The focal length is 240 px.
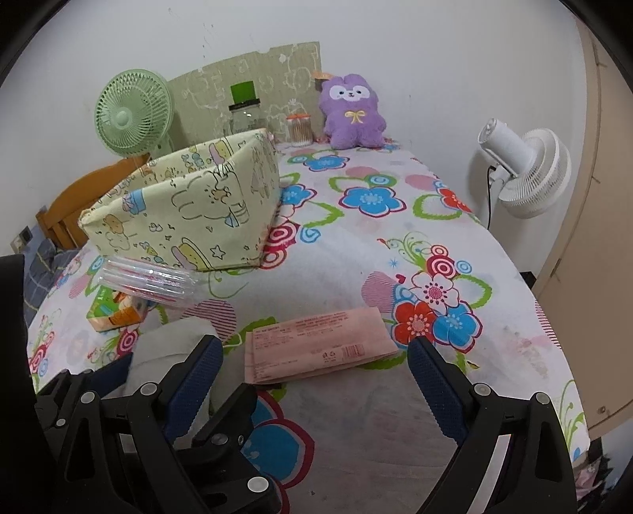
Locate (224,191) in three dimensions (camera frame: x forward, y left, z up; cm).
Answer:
(16.1, 6.5, 5.8)

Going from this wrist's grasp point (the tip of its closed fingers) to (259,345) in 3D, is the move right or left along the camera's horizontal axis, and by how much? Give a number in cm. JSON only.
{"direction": "left", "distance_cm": 3.6}

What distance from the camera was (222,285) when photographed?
20.4 cm

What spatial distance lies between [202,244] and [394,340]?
0.17 meters

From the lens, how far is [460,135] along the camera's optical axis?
0.55 metres

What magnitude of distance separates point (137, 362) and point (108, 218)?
13.7 cm

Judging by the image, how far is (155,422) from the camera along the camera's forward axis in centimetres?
5.1

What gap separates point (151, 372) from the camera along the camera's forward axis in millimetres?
122

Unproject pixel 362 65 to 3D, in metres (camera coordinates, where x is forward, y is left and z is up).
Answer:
(0.446, -0.123, 0.521)

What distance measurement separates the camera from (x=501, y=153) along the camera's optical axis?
42.1 cm

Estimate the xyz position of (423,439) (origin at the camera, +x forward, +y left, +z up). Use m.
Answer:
(0.097, -0.058, -0.090)

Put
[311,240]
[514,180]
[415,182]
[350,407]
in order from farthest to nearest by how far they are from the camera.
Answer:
[514,180]
[415,182]
[311,240]
[350,407]

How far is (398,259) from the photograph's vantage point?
200 millimetres

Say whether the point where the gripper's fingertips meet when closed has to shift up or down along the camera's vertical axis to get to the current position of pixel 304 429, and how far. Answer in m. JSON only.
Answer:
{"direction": "down", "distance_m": 0.049}

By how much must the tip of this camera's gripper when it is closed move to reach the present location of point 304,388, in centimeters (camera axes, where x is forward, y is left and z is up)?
(0.2, 0.7, -3.2)

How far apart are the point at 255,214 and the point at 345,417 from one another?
0.17 m

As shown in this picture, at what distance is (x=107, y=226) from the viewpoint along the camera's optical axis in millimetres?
171

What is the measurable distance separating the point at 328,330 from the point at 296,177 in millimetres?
292

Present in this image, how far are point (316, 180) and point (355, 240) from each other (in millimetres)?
169

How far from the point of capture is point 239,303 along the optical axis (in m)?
0.19

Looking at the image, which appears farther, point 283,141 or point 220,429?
point 283,141

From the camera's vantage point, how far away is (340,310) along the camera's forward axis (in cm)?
17.0

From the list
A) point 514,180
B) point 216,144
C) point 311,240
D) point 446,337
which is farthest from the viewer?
point 514,180

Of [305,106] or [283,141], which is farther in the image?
[283,141]

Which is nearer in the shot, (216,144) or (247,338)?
(247,338)

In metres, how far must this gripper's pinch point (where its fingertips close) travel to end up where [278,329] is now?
0.04

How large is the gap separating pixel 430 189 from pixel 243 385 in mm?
319
